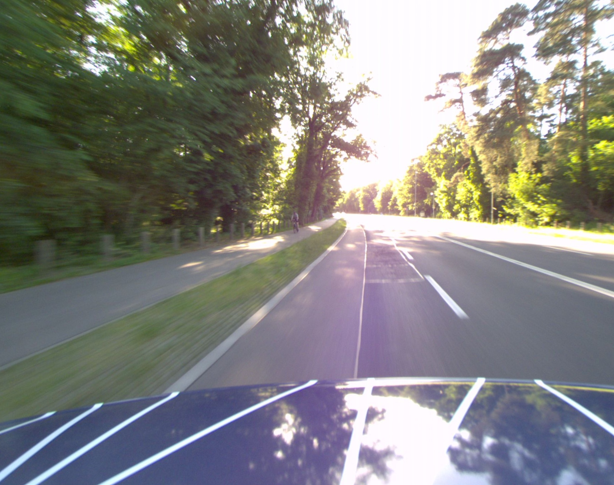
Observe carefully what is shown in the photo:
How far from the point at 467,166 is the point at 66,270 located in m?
50.3

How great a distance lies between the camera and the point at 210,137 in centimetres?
1544

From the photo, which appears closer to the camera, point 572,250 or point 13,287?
point 13,287

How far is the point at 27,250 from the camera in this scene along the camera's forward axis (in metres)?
10.2

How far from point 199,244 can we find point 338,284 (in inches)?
361

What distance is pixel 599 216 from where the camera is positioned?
20.7 m

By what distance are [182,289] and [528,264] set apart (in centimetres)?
916

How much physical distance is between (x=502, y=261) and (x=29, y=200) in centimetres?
1329

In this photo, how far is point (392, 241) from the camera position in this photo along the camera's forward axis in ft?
56.8

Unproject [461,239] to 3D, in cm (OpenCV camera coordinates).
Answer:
(855, -14, 1671)

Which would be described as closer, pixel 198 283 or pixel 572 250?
pixel 198 283

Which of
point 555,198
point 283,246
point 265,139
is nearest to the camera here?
point 283,246

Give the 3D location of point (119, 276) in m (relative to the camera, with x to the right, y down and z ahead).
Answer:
(-4.63, 0.82, 9.64)

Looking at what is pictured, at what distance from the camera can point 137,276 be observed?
969cm

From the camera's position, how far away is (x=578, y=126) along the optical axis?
20799 mm

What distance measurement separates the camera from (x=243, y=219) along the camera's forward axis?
2273 centimetres

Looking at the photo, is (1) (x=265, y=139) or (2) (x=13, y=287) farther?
(1) (x=265, y=139)

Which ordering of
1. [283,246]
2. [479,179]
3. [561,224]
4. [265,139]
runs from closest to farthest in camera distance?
[283,246], [265,139], [561,224], [479,179]

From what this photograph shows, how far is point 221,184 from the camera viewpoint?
54.8 feet

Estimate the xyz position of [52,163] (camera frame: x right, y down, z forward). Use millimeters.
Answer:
(-6585, -2177, 10130)

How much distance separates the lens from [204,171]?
51.6ft

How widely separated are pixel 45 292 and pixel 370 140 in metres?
28.7

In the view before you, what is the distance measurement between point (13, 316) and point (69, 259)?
15.9ft
